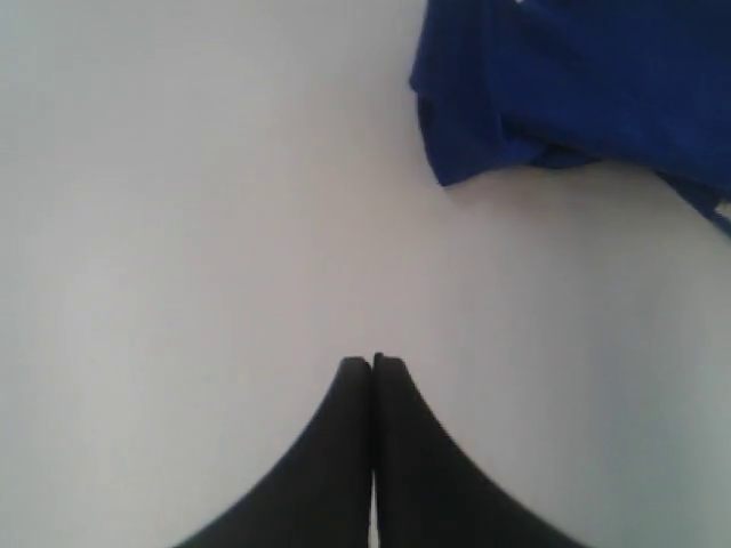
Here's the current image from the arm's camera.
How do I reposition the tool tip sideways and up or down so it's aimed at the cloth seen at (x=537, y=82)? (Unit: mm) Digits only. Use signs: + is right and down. (88, -50)
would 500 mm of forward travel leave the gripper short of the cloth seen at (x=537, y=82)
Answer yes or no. no
